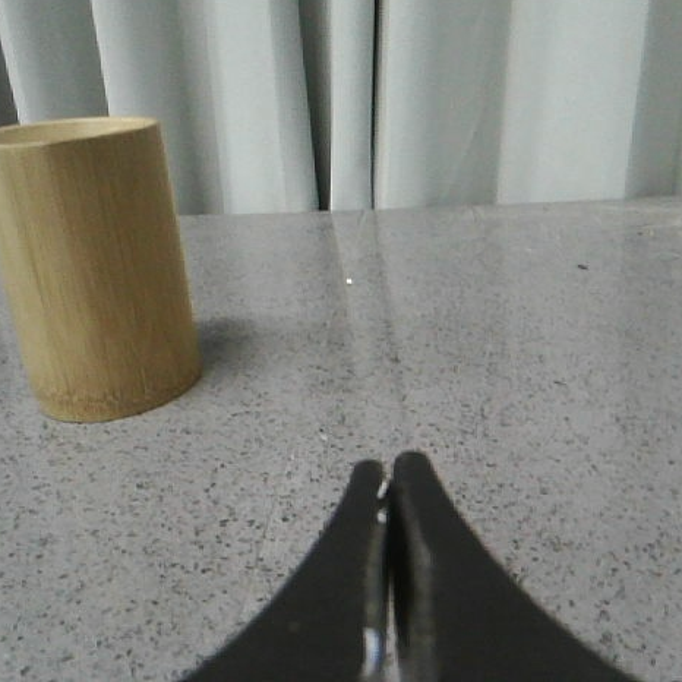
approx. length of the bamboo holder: 15 cm
